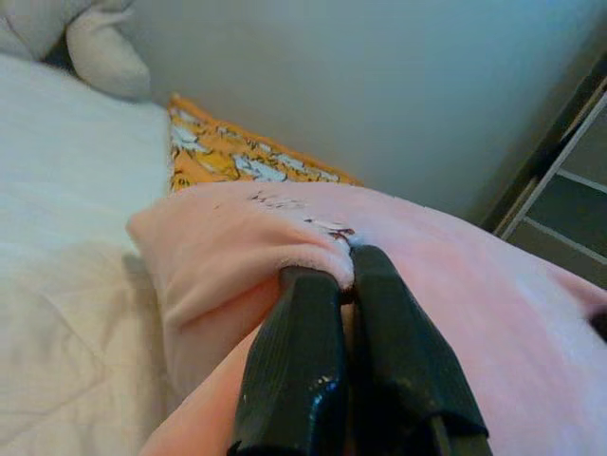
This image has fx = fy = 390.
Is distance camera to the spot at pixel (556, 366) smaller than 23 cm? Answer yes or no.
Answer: yes
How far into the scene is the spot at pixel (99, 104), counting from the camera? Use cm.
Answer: The camera is 85.3 cm from the spot at pixel (99, 104).
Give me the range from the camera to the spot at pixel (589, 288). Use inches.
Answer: It's roughly 7.3 in from the lens.
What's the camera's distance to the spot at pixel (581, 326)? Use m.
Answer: Roughly 0.152 m from the viewpoint.
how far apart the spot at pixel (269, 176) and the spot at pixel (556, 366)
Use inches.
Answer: That's roughly 34.6 in.
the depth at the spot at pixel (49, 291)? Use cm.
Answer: About 31.8 cm from the camera.
